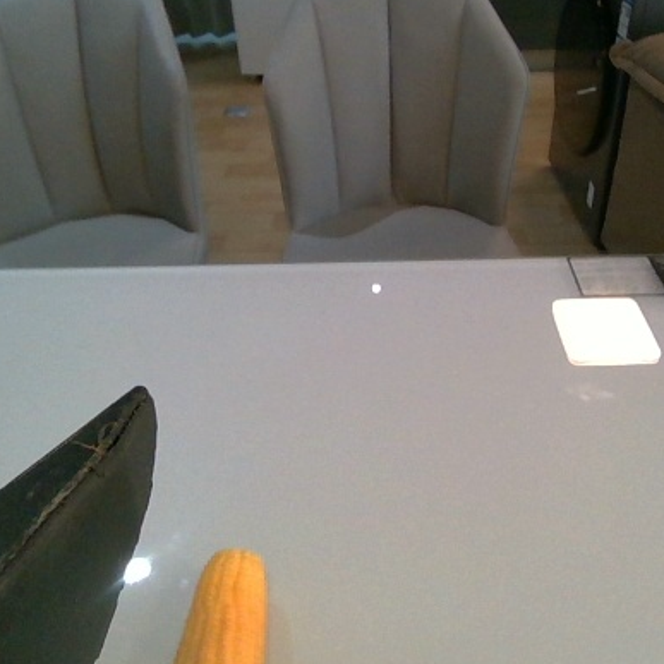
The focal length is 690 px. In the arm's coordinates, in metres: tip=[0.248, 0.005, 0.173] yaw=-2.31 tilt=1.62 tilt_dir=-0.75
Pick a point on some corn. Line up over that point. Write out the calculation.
Corn: pixel (225, 633)
Where the gripper would land: below the picture
Offset right in the picture ≈ -0.098 m
Offset up in the picture ≈ 0.154 m
Picture right, in the arm's axes = (cos(yaw), sin(yaw)) = (cos(-2.31), sin(-2.31)) = (-0.674, -0.739)
Picture up, in the arm's axes = (-sin(yaw), cos(yaw)) = (0.739, -0.674)
Move = offset right × picture right + offset up × picture up = -0.098 × (-0.674, -0.739) + 0.154 × (0.739, -0.674) = (0.180, -0.031) m
Goal = tip + move = (0.248, 0.005) + (0.180, -0.031) = (0.428, -0.026) m
Length of the move = √(0.180² + (-0.031)²) = 0.183 m
Lined up to begin with (within 0.02 m)? 0.183 ≥ 0.02, so no
